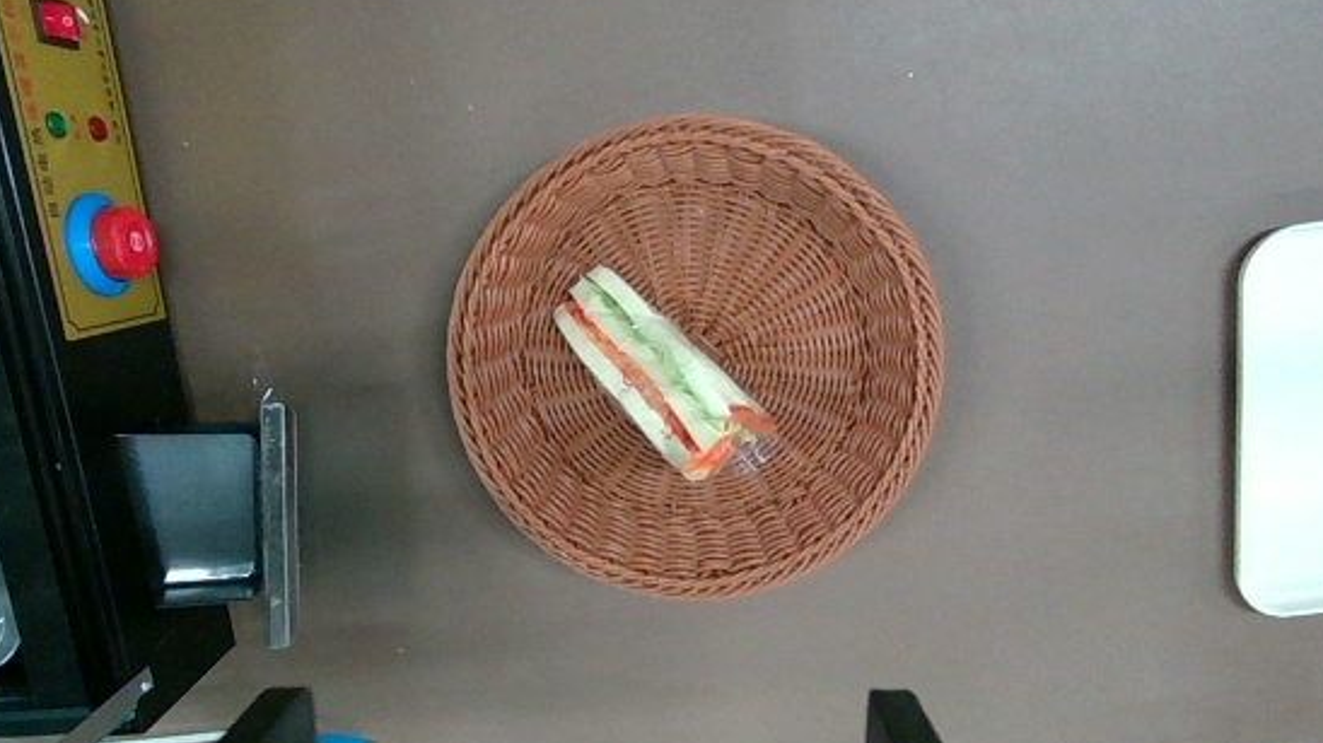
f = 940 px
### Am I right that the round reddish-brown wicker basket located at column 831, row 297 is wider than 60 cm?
Nope.

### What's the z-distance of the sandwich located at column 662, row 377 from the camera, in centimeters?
51.3 cm.

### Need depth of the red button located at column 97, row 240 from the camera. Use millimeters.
514 mm.

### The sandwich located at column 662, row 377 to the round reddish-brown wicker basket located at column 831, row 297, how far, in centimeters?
13.5 cm.

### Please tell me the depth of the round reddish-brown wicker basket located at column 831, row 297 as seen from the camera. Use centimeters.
58.1 cm.

